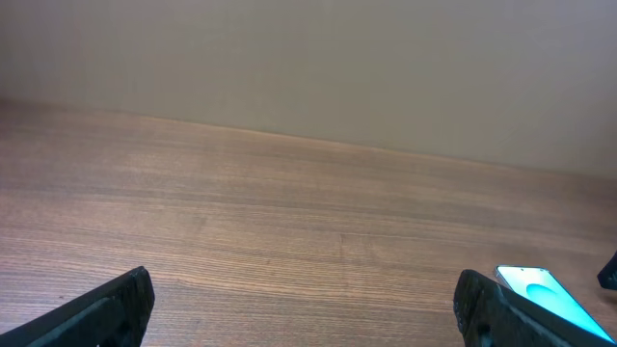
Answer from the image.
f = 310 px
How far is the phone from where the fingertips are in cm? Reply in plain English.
Around 37.0 centimeters to the phone.
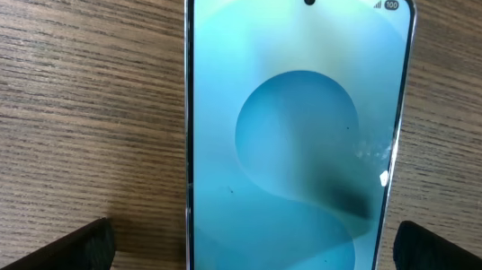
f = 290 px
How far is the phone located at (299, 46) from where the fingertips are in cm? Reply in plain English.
Around 6.2 centimeters to the phone.
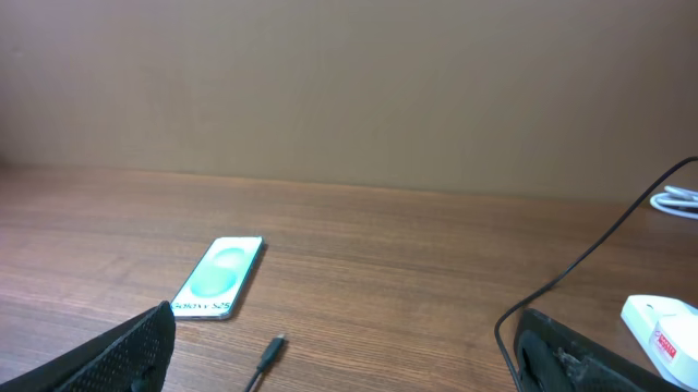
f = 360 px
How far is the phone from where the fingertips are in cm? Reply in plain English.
Around 32.1 centimeters to the phone.
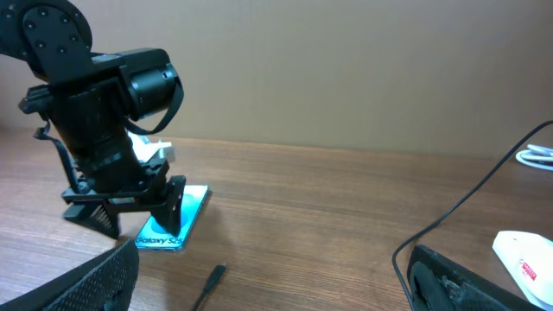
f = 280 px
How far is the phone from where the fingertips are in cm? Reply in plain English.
Around 31.6 centimeters to the phone.
